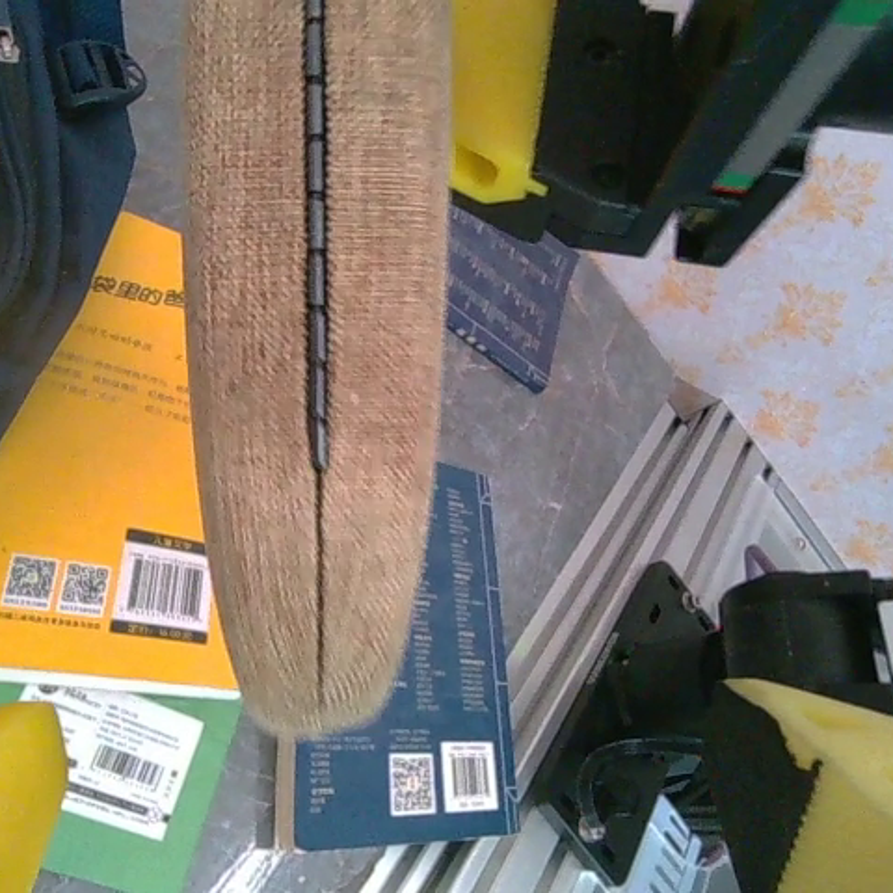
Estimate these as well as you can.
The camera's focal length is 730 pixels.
- Would cropping away the left half of the photo leave the green book seen at (144, 754) in it?
= no
- If the image is split into two equal columns numbered 0 and 1 from the left, which holds the green book seen at (144, 754), column 0 or column 1?
= column 0
- Using top-left origin pixel coordinates, which of the orange-yellow book seen at (66, 575) or the green book seen at (144, 754) has the maximum vertical coordinate?
= the green book
